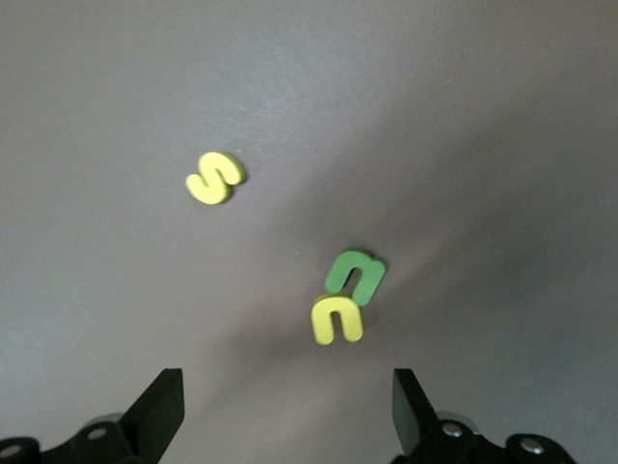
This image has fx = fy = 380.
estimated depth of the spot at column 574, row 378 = 0.183 m
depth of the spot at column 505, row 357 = 0.184 m
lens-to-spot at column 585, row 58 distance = 0.153 m
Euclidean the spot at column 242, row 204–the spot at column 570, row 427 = 0.200 m
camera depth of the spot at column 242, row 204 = 0.180 m
